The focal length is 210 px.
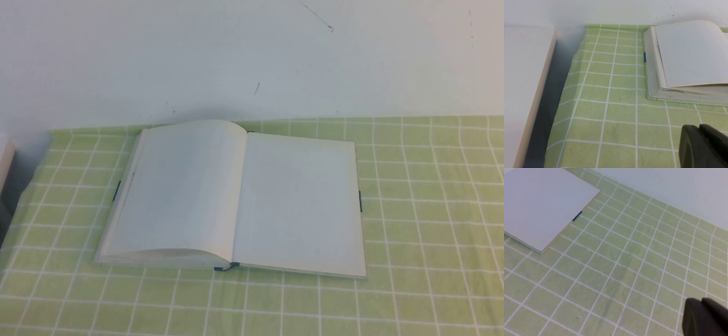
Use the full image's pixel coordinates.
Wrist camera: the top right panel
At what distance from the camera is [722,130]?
344 millimetres

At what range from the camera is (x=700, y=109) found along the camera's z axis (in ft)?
1.238

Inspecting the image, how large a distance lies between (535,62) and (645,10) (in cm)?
31.0

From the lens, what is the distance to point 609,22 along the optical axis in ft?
1.933

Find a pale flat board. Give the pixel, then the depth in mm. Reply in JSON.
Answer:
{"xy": [525, 87], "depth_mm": 413}

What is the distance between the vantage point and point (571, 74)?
0.448 meters

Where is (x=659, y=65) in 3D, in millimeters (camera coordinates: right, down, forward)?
(89, -42, 414)

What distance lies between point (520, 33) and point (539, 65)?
175mm

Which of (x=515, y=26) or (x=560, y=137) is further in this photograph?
(x=515, y=26)

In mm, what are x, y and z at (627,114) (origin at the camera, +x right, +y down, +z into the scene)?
(21, 47, 361)

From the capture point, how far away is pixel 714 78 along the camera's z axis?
0.362 meters

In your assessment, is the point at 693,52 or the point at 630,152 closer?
the point at 630,152

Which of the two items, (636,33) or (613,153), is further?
(636,33)

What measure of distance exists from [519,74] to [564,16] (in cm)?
22.2

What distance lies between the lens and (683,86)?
1.174ft

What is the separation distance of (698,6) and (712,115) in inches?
12.89

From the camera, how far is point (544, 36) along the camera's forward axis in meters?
0.585

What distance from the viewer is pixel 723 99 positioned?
0.377m
